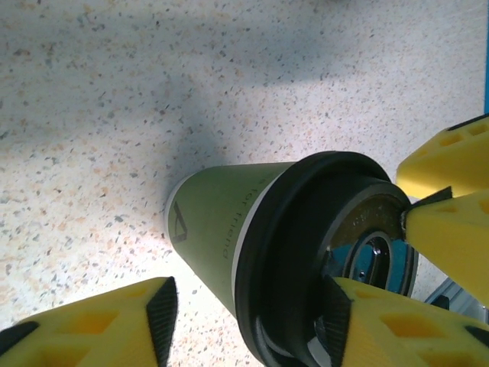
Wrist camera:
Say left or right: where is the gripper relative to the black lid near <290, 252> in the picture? Left.
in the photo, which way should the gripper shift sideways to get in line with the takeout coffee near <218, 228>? Left.
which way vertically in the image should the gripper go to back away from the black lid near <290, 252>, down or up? Down.
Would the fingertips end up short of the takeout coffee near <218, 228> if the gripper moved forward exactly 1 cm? Yes.
